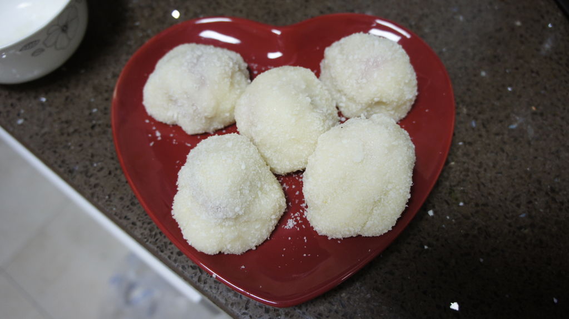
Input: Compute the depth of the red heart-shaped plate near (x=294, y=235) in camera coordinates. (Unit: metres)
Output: 0.319 metres
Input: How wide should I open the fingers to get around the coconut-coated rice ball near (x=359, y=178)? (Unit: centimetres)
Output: 7.0 centimetres
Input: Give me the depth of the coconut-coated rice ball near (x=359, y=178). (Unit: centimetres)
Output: 30.2 centimetres
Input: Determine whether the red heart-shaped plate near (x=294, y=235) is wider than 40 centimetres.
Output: nope
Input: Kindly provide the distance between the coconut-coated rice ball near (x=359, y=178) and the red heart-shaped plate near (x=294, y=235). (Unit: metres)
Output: 0.050 metres
